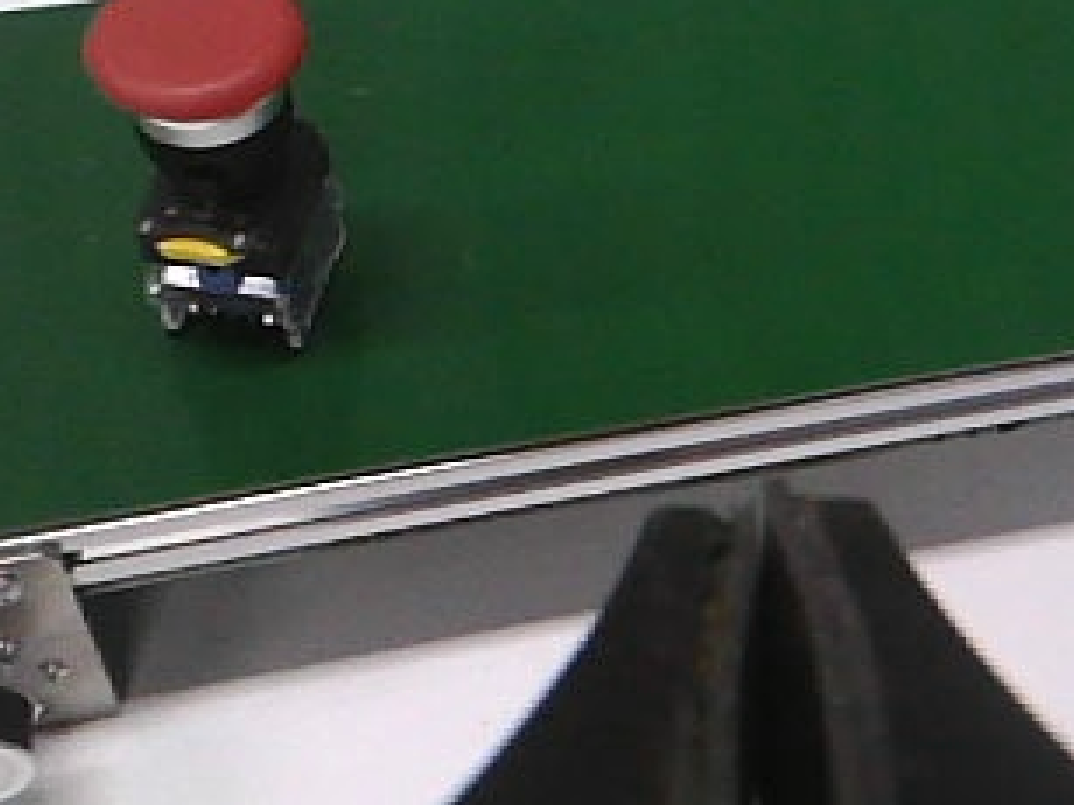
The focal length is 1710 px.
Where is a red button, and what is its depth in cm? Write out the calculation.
Location: (201, 40)
Opposite edges: (85, 45), (306, 45)
Span in the image = 306 - 85 = 221 px
Physical span ≈ 3.8 cm
Distance = focal length * physical span / span in the image = 1710 * 3.8 / 221 = 29.4 cm
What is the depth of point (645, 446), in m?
0.35
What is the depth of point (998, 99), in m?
0.41
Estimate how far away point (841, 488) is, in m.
0.42
